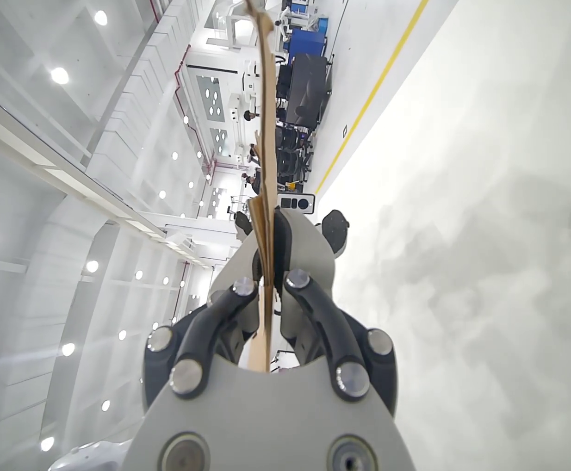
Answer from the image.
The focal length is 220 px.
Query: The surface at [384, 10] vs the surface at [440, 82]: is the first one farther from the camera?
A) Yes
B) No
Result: A
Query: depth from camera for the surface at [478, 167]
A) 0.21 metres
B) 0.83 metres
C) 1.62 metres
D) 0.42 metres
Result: A
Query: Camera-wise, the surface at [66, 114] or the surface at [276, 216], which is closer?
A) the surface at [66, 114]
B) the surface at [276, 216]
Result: B
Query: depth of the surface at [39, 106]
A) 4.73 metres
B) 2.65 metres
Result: B
